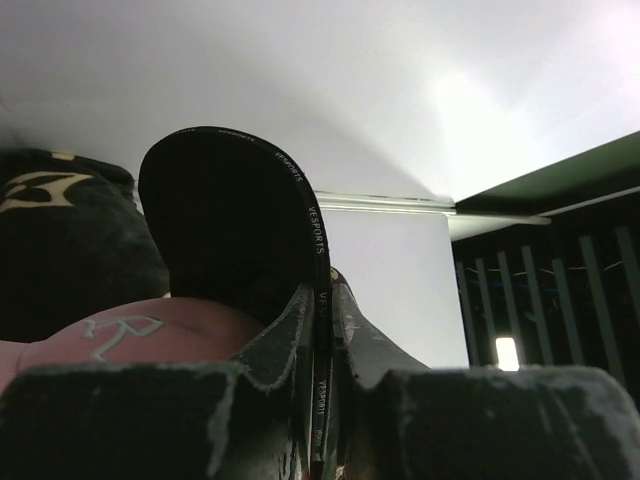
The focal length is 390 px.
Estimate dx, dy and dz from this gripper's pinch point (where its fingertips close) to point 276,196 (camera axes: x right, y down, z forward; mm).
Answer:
(-20, -39, 28)

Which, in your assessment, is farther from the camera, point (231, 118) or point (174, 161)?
point (231, 118)

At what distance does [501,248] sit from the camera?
2007mm

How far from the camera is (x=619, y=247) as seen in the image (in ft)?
5.15

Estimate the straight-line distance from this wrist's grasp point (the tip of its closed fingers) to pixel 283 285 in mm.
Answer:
70

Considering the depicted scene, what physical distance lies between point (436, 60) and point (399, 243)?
1.893ft

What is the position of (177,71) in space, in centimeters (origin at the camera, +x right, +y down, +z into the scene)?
(-14.0, -15.8, 36.4)

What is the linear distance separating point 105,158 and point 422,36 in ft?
1.48

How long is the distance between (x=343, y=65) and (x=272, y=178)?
0.845 feet

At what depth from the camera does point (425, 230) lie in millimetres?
980

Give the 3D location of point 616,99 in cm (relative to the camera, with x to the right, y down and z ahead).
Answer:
(38.0, -18.3, 50.5)

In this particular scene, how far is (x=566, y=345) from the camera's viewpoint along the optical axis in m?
1.74

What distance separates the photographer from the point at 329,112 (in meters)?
0.48

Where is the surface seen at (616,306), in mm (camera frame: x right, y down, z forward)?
(1190, 276, 1582)

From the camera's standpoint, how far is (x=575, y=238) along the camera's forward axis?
5.611 feet

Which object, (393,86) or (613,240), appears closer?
(393,86)

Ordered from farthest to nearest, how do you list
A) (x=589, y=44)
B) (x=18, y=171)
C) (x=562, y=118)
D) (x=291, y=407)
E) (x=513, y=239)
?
(x=513, y=239)
(x=562, y=118)
(x=18, y=171)
(x=589, y=44)
(x=291, y=407)

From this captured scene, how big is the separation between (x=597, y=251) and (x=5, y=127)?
1.94 m

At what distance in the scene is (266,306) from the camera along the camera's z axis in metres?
0.23

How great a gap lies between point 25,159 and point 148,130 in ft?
0.57

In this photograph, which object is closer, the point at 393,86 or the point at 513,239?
the point at 393,86

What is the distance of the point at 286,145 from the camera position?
0.56 meters

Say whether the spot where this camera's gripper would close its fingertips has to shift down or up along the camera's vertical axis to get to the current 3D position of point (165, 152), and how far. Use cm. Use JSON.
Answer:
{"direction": "up", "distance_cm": 6.1}

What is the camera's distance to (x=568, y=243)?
1738 mm

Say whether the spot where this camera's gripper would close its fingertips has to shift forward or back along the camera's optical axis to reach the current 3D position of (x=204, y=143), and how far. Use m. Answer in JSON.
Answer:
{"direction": "forward", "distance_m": 0.030}

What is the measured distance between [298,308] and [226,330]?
12.1cm

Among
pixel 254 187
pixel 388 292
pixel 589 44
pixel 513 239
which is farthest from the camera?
pixel 513 239
